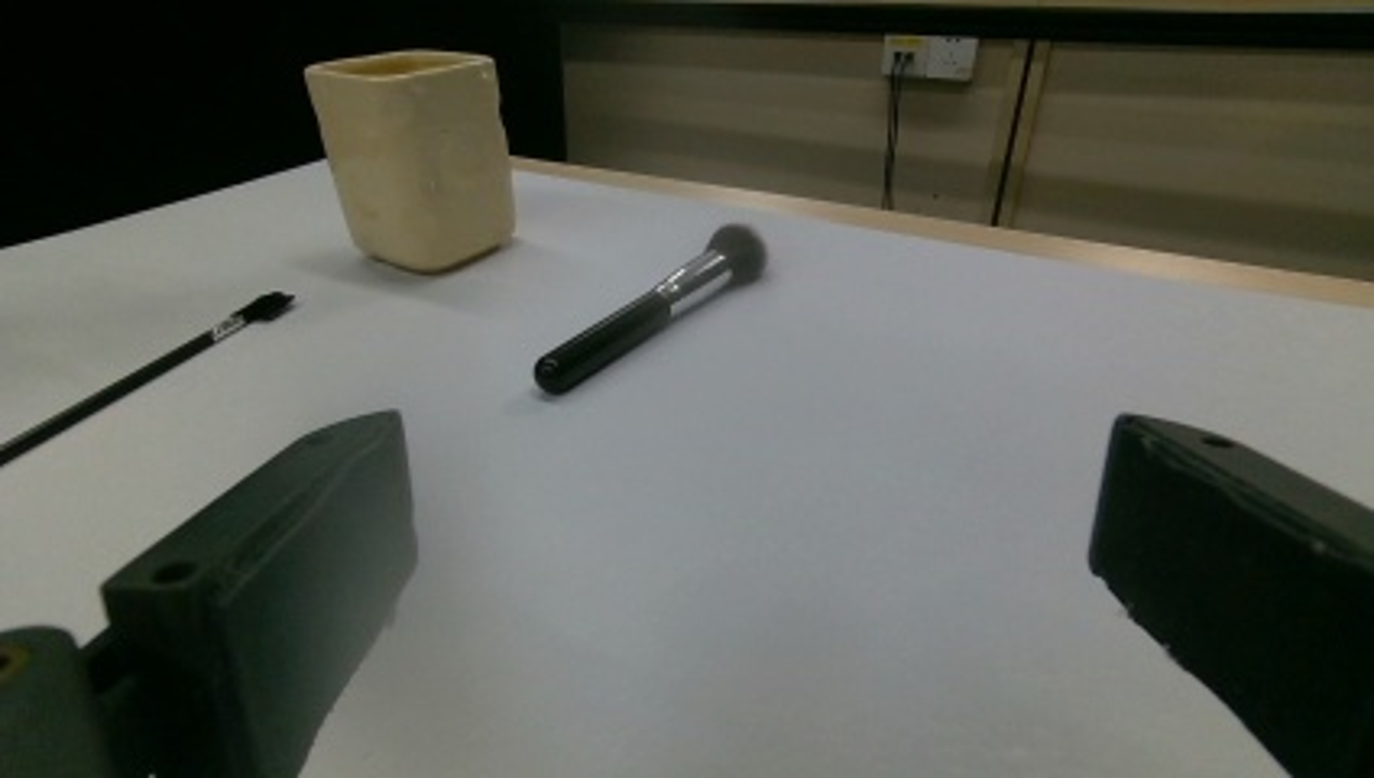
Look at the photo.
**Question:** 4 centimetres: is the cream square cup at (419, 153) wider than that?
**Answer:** yes

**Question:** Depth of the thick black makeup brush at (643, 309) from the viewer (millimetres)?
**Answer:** about 332 millimetres

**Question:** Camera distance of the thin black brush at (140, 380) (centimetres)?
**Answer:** about 31.6 centimetres

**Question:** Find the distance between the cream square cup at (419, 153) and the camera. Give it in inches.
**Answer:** about 14.6 inches

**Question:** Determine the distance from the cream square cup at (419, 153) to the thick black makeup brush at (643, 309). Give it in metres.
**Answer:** about 0.153 metres

